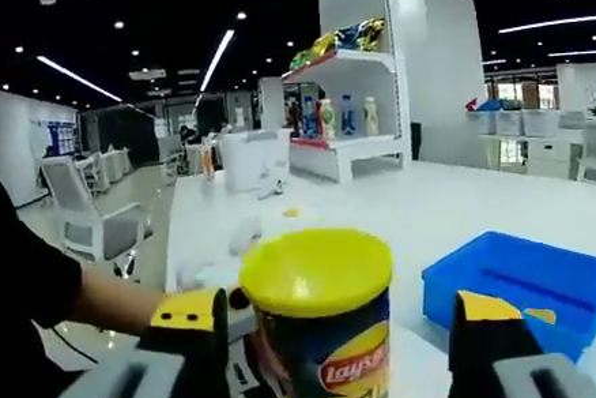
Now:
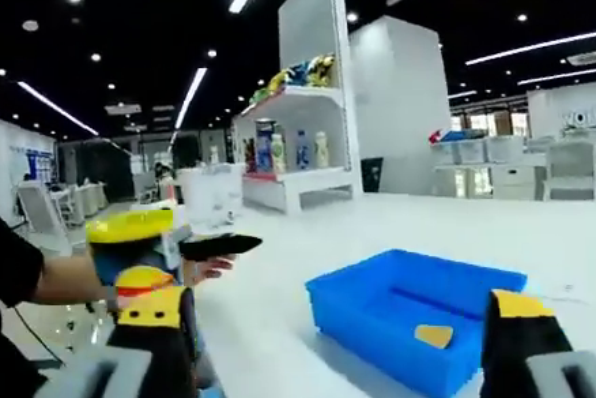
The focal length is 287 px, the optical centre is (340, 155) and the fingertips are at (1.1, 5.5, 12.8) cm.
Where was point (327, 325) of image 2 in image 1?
[434, 312]
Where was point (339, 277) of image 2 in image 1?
[450, 262]
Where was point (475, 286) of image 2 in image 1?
[574, 272]
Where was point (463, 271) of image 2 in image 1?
[560, 256]
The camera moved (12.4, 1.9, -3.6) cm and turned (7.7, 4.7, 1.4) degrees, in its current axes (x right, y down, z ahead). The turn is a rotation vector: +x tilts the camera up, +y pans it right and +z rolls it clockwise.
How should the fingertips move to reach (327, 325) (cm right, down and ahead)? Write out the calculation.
Match in image 1: (434, 312)
Lens distortion: too large to triangulate
Depth: about 31.4 cm
Right of the camera: about -1.7 cm
Down from the camera: about 21.1 cm
Offset = (right, down, depth) - fingertips = (-1.7, 21.1, 31.4) - (1.1, 5.5, 12.8) = (-2.8, 15.6, 18.6) cm
Between the fingers? no
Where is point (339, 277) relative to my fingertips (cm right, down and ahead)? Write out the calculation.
Match in image 1: (450, 262)
Lens distortion: too large to triangulate
Depth: about 36.7 cm
Right of the camera: about -0.1 cm
Down from the camera: about 16.5 cm
Offset = (right, down, depth) - fingertips = (-0.1, 16.5, 36.7) - (1.1, 5.5, 12.8) = (-1.2, 11.0, 23.9) cm
Between the fingers? no
